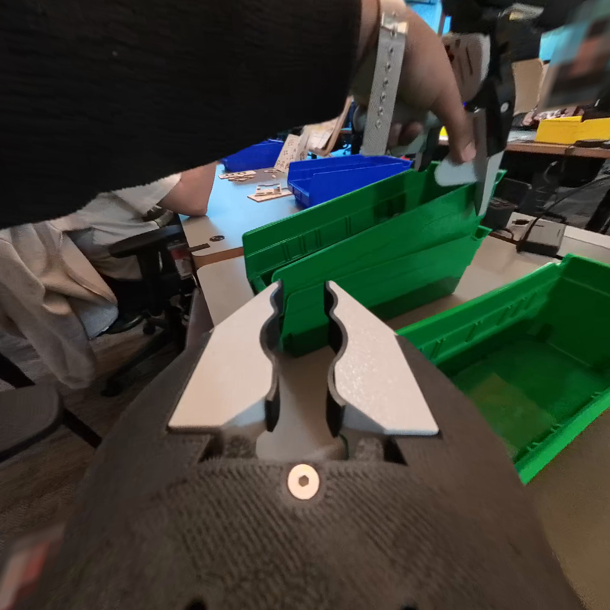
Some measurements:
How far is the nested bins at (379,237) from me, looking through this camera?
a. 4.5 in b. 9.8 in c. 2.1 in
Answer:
b
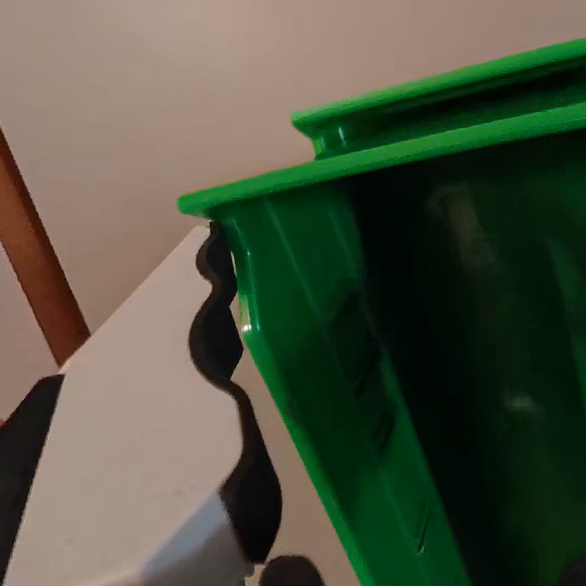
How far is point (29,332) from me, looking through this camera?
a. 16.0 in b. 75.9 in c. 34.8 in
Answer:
a
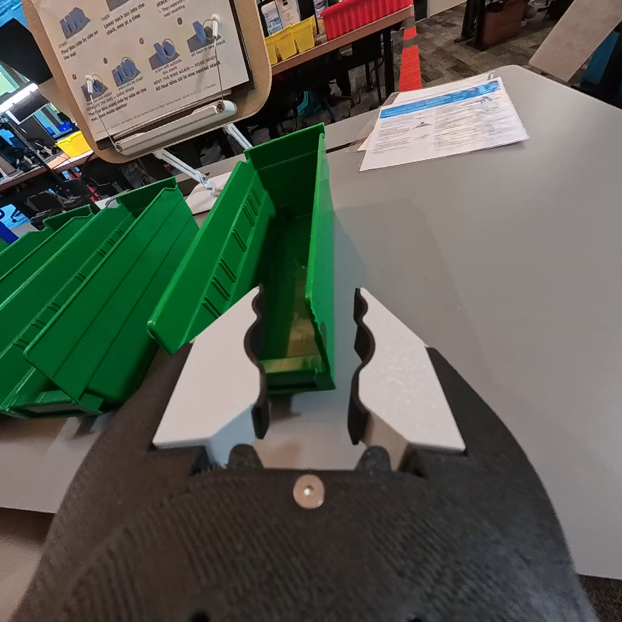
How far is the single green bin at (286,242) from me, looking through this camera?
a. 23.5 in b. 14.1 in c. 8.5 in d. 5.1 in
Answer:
b
